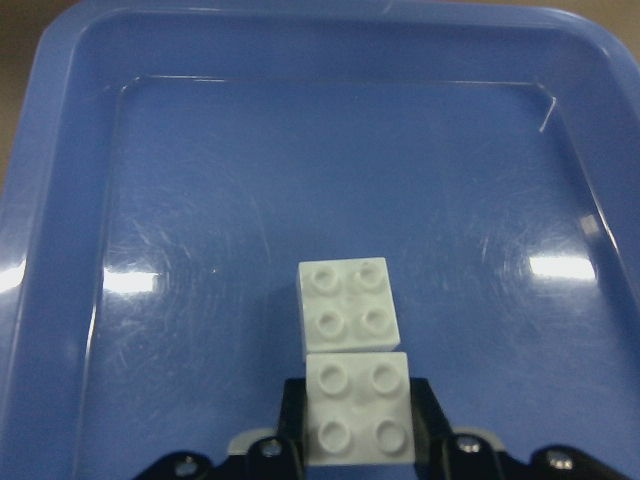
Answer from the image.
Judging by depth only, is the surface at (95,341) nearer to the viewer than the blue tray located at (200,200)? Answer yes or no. yes
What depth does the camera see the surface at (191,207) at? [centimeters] around 19.3 cm
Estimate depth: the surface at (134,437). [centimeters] around 15.3 cm
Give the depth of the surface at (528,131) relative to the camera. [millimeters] around 232 mm
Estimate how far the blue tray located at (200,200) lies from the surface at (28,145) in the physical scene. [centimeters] around 6.4 cm
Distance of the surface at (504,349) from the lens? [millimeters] around 181 mm
